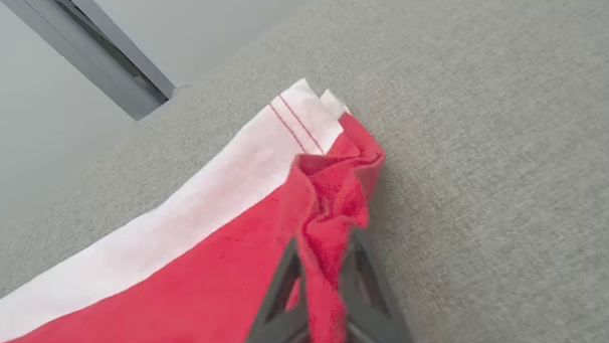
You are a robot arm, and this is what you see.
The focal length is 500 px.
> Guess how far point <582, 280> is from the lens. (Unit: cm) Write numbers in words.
eleven centimetres
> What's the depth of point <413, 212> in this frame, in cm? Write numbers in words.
fifteen centimetres
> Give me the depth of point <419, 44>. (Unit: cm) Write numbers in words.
twenty-one centimetres
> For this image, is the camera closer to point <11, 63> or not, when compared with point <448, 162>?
nope
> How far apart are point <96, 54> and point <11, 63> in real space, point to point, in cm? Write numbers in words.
nine centimetres
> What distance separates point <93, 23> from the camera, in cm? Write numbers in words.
fifty-six centimetres
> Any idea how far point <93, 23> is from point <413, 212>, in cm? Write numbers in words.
fifty-two centimetres
